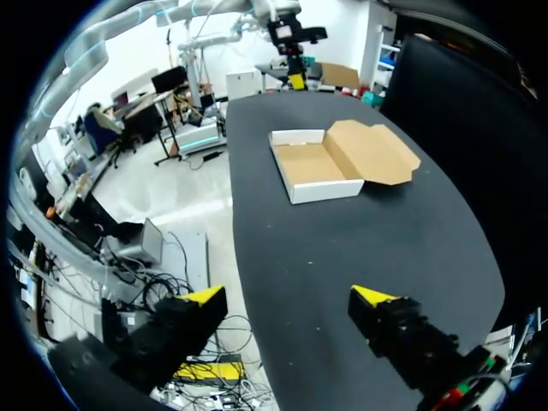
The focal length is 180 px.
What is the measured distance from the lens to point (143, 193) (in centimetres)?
135.4

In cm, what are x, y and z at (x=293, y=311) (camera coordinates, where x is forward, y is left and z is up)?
(22.3, -1.0, -12.5)

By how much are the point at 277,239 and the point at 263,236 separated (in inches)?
0.95

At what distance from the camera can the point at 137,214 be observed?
1.21m

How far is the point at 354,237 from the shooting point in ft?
0.95

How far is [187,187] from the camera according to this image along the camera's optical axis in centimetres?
138.4

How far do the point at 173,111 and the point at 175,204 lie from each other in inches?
77.71

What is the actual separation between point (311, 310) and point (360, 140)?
14.95 inches

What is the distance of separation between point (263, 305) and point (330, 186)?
223mm

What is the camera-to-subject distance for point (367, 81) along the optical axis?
2.50m

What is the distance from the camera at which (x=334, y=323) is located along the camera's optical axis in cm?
21.2

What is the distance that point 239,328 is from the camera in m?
0.80

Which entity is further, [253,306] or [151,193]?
[151,193]

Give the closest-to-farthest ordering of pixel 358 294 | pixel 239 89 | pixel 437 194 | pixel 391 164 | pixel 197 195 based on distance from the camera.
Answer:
pixel 358 294, pixel 391 164, pixel 437 194, pixel 197 195, pixel 239 89

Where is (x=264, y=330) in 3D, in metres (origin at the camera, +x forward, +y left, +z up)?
(0.206, 0.030, -0.149)

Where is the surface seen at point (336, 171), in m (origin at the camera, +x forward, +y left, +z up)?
(0.385, -0.115, 0.109)

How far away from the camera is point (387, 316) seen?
2.41 inches

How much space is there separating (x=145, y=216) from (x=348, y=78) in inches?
82.77

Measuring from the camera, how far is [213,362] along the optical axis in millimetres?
649

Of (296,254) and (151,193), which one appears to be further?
(151,193)

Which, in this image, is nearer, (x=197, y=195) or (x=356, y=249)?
(x=356, y=249)

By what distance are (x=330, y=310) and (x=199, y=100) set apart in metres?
2.10

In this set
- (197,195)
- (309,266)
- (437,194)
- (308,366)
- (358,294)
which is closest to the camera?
(358,294)
